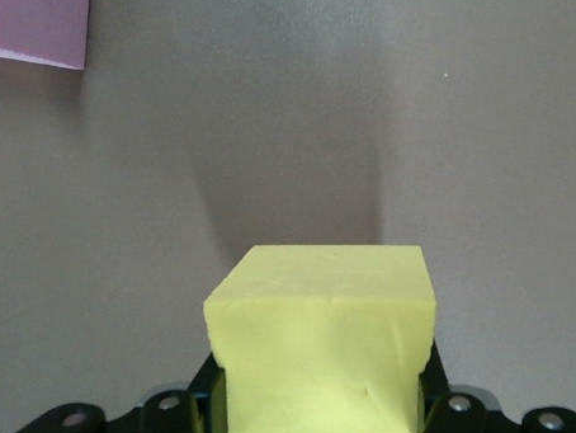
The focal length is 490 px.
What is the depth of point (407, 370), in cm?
13.3
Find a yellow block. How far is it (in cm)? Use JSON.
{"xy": [321, 330], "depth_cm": 13.0}
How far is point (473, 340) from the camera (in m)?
0.24
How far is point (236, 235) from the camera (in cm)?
22.6
